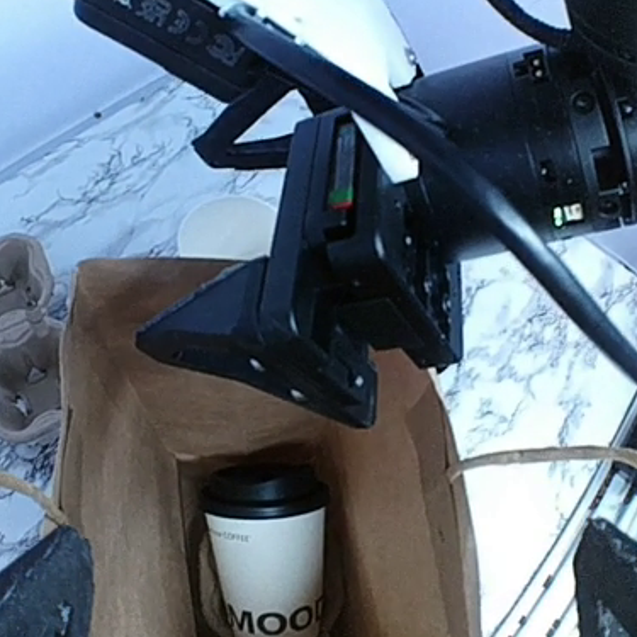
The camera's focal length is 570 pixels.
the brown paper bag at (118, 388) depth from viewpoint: 26.4 centimeters.
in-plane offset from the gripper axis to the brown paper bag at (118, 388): Left 10.3 centimeters, down 7.8 centimeters.
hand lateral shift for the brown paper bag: Left 10.3 centimeters.
